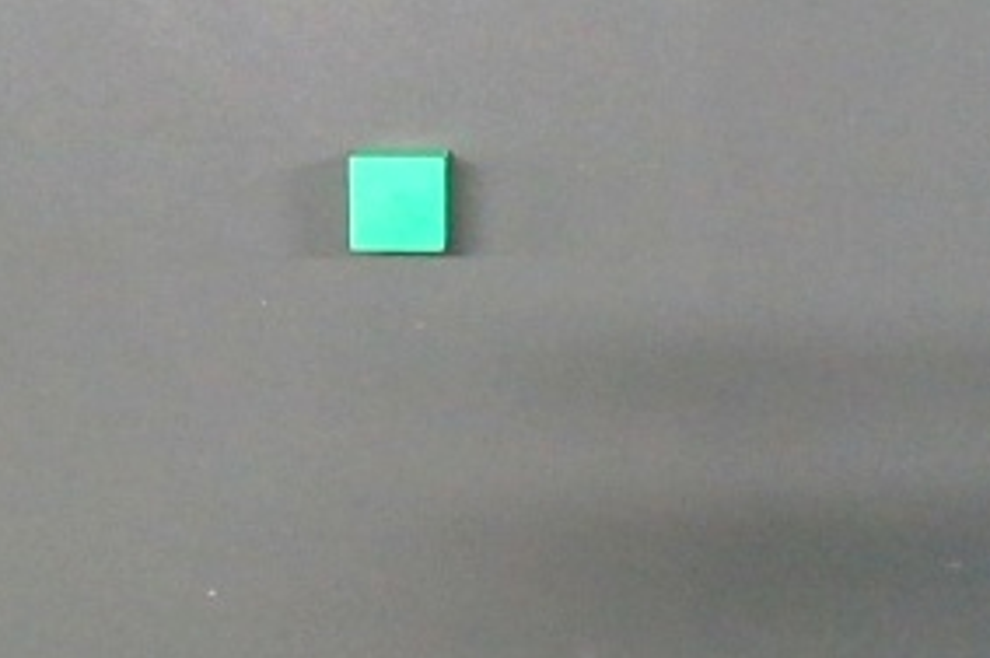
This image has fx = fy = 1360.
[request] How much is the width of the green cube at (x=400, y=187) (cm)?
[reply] 3.8 centimetres.
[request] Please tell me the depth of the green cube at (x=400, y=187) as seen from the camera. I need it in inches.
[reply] 20.1 inches.
